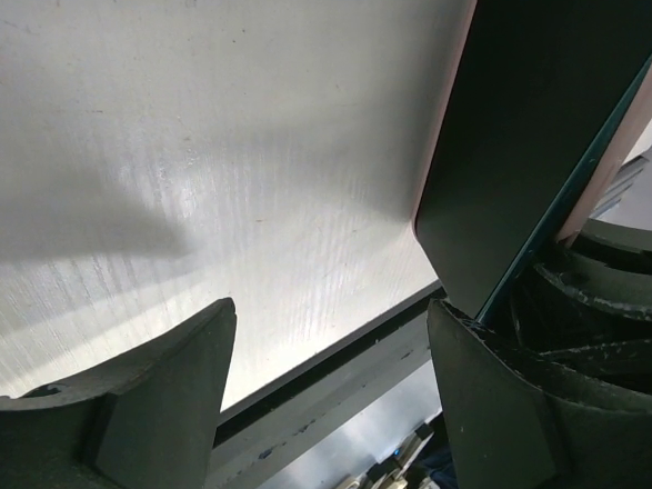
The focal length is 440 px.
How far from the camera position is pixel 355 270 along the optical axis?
0.24 metres

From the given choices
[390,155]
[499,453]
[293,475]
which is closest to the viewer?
[499,453]

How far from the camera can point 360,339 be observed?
1.075ft

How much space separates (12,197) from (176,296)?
0.218 ft

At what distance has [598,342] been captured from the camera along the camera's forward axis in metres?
0.14

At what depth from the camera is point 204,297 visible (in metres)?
0.17

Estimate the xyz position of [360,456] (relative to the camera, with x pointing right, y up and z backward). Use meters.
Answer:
(0.049, -0.302, -0.609)

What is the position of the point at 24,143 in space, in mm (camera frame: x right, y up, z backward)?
(-66, 22, -96)

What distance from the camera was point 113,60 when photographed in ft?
0.32

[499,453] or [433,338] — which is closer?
[499,453]

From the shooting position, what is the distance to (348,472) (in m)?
0.64

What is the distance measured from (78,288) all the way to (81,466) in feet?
0.26

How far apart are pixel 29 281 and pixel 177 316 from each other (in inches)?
2.21

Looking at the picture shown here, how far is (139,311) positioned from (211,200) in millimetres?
48

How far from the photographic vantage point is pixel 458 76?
0.17 m

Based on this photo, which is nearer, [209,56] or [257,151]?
[209,56]

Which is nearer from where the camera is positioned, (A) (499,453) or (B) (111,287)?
(A) (499,453)

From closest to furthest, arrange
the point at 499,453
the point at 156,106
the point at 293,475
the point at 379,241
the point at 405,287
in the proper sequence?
the point at 499,453 < the point at 156,106 < the point at 379,241 < the point at 405,287 < the point at 293,475

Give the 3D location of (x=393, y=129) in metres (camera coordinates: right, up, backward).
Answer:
(0.028, 0.047, -0.179)

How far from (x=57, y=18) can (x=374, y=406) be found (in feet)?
1.46

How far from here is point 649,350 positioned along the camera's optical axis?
0.12m

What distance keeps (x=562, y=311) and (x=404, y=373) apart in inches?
12.37

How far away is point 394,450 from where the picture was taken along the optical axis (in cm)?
83.0
